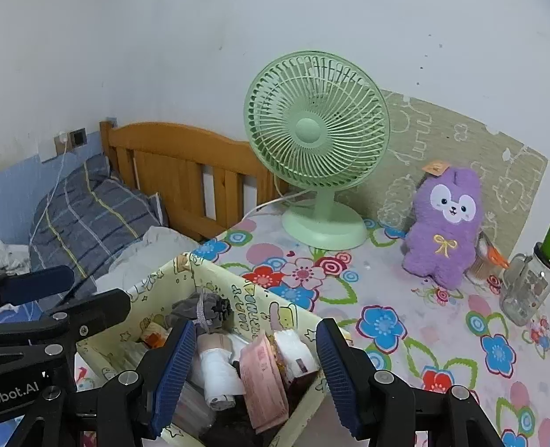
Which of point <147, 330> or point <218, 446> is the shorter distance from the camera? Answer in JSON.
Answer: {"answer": "point <218, 446>"}
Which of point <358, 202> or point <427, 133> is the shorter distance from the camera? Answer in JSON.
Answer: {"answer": "point <427, 133>"}
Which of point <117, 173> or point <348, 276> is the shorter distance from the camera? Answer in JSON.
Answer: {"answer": "point <348, 276>"}
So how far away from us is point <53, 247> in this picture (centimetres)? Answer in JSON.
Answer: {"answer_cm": 69.1}
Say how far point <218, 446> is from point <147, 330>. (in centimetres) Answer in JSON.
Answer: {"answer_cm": 13.8}
